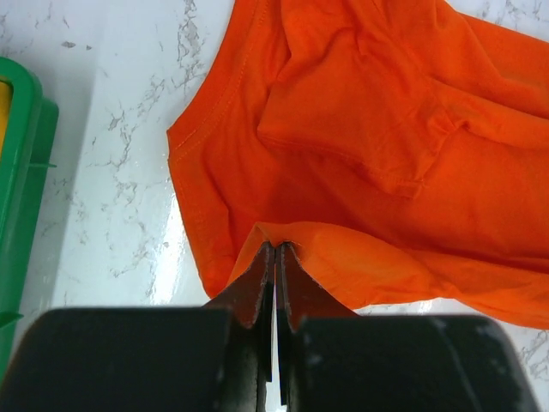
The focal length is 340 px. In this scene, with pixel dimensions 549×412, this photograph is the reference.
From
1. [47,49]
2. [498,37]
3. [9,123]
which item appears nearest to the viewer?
[9,123]

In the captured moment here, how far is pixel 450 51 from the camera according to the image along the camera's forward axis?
0.910 feet

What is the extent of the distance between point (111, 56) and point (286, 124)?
0.151 m

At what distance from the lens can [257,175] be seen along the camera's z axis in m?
0.281

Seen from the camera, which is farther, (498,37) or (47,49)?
(498,37)

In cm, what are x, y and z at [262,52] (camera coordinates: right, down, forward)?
(-1.3, -12.4, 26.8)

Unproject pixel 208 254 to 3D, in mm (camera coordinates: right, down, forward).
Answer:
(-60, 40, 282)

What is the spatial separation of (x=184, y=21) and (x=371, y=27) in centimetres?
15.0

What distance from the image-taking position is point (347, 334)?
3.2 centimetres

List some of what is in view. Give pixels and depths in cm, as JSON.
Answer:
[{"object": "green bin", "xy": [21, 189], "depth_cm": 21.9}]

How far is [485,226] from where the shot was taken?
0.306 meters

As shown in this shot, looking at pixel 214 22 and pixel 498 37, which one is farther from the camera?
pixel 498 37

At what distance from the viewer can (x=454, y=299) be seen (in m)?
0.296

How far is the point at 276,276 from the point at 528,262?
0.313 m

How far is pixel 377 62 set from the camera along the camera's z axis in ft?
0.906

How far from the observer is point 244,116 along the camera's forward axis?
10.80 inches

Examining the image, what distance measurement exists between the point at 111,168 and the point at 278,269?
22.3cm

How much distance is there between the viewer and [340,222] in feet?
0.951
